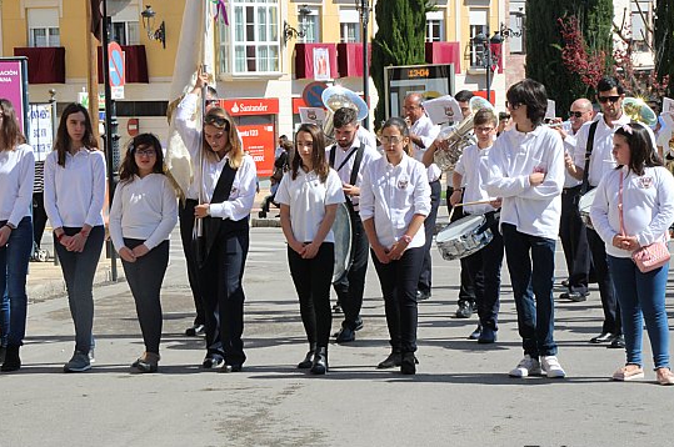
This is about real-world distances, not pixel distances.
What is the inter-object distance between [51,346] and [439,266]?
22.7ft

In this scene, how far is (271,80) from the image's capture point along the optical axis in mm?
49192

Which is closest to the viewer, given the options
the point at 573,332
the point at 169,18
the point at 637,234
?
the point at 637,234

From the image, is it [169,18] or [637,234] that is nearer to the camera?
[637,234]

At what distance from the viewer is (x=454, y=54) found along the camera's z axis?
53.2 metres

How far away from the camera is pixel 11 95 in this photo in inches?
743

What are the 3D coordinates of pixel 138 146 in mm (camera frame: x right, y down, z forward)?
(-1448, -560, 9848)

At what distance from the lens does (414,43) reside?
148 ft

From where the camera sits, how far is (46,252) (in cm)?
1901

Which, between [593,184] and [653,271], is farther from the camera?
[593,184]

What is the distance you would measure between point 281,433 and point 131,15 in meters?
41.4

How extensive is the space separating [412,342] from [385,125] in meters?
1.60

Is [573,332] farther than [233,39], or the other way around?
[233,39]

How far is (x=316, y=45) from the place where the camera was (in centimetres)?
4962

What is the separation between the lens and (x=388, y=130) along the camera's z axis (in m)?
9.80

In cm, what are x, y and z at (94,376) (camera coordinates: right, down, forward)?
(-175, 111, 978)

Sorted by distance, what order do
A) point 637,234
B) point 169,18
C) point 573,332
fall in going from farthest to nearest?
point 169,18, point 573,332, point 637,234

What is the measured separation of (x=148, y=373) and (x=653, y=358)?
141 inches

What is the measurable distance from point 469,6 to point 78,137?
151 ft

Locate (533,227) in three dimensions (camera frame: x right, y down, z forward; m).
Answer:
(1.35, 0.03, 9.35)

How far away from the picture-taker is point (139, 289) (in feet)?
32.7

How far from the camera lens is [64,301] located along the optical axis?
572 inches

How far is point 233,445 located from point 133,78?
136 feet
